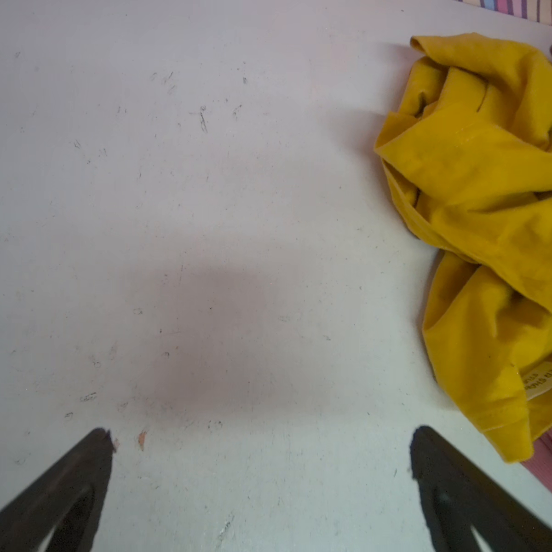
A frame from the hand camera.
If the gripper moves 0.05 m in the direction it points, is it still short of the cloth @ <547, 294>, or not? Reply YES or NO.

YES.

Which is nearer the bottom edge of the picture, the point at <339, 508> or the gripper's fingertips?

The point at <339, 508> is nearer the bottom of the picture than the gripper's fingertips.

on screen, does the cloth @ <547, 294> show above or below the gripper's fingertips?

In the photo, the cloth @ <547, 294> is above the gripper's fingertips.

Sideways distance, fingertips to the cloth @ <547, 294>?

Just about 15.5 cm to the right.

